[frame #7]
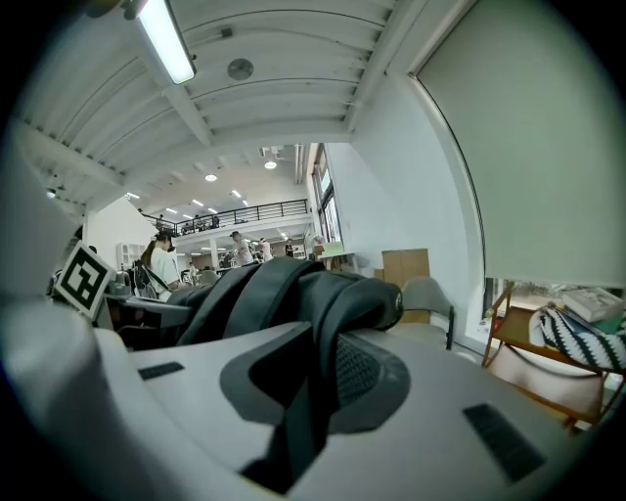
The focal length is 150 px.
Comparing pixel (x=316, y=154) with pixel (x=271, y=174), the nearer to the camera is pixel (x=316, y=154).
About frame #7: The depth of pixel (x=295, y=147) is 4.40 m.
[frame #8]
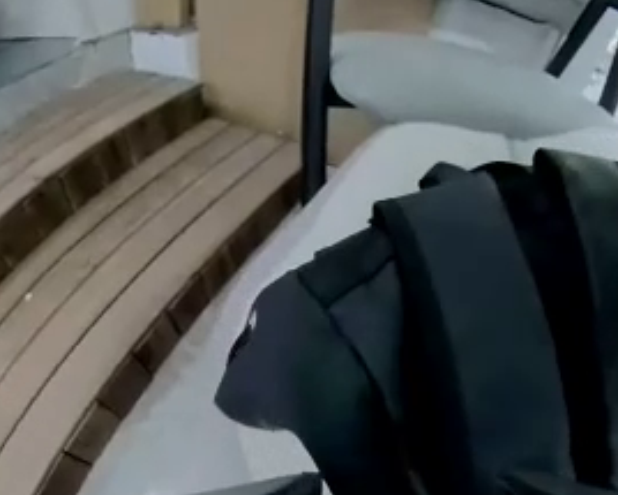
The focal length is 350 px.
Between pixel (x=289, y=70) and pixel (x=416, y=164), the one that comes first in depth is pixel (x=416, y=164).
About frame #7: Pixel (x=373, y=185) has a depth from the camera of 1.61 m.
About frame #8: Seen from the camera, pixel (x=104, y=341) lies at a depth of 0.50 m.
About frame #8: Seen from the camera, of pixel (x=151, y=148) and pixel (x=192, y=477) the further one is pixel (x=151, y=148).
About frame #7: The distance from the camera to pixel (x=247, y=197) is 5.77 m.
